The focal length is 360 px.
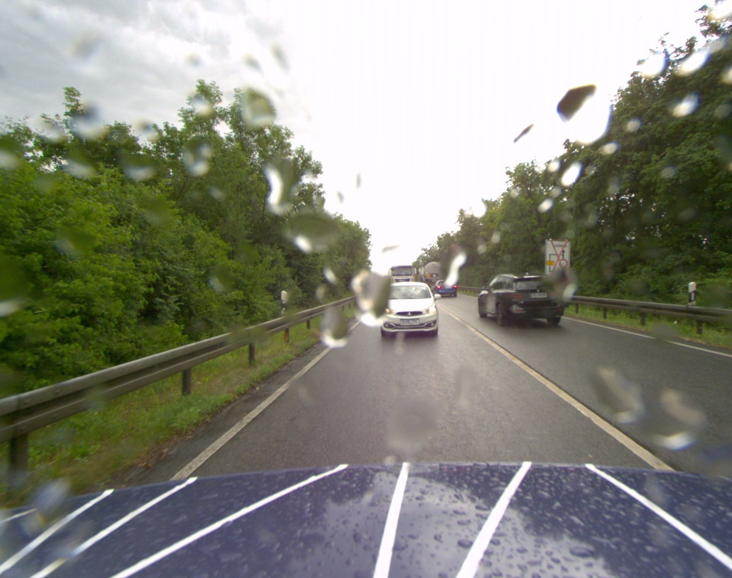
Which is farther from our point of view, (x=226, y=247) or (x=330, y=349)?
(x=226, y=247)

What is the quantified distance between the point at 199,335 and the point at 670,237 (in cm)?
1734

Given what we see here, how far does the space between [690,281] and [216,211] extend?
1660 centimetres

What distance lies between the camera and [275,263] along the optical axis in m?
17.0

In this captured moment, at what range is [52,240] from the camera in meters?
5.71

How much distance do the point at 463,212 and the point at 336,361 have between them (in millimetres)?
43550

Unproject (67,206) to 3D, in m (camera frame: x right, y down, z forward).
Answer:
(-4.76, -1.34, 6.38)

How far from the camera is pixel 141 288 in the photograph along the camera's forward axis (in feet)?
22.9

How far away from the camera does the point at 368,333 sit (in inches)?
445

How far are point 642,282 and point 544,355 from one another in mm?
9102

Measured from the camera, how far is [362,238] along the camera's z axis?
48.1m

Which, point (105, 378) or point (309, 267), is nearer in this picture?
point (105, 378)

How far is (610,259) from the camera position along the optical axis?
15.2 meters

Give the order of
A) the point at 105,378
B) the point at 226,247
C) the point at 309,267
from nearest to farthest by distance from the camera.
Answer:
the point at 105,378 → the point at 226,247 → the point at 309,267

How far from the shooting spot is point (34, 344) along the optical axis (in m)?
4.48

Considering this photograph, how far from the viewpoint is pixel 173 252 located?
1033 centimetres

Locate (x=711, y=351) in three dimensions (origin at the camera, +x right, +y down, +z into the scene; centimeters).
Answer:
(724, 131, 664)

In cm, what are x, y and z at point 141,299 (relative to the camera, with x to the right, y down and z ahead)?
(-393, 19, 688)

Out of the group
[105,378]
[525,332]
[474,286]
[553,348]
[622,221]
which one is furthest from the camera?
[474,286]

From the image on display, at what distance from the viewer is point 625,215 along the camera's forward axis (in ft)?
61.1

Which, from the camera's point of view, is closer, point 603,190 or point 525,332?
point 525,332

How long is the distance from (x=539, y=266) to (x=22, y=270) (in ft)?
96.2

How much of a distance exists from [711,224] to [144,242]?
1653cm
